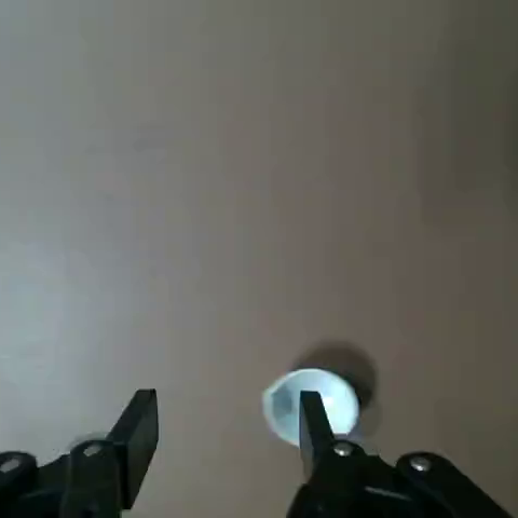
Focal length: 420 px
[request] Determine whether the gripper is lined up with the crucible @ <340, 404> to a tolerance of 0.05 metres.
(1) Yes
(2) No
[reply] 2
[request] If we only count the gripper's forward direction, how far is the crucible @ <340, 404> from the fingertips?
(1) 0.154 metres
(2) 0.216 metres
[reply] 1
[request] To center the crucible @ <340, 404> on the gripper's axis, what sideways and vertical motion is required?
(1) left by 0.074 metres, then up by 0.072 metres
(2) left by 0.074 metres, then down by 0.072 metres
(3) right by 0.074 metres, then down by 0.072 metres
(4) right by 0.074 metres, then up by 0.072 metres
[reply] 3
